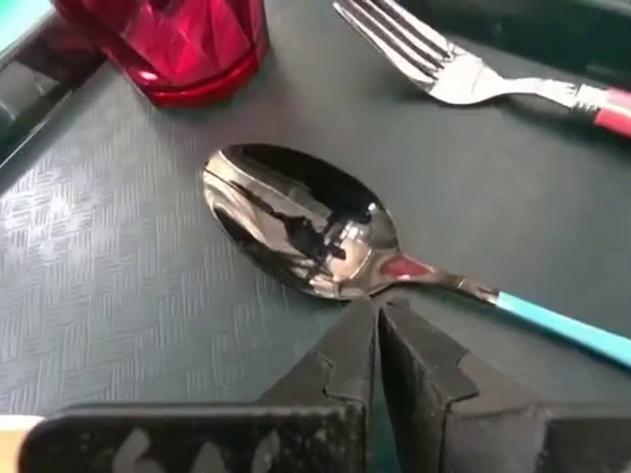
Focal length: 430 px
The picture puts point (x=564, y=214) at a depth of 14 centimetres.
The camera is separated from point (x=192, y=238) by 16 centimetres.
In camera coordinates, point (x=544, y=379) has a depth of 12 centimetres.
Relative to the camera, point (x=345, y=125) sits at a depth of 17 centimetres.
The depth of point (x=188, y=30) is 16 centimetres.
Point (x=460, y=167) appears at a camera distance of 15 centimetres.
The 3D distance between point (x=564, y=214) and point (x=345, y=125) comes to 9 centimetres.
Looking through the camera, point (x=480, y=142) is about 16 centimetres away.
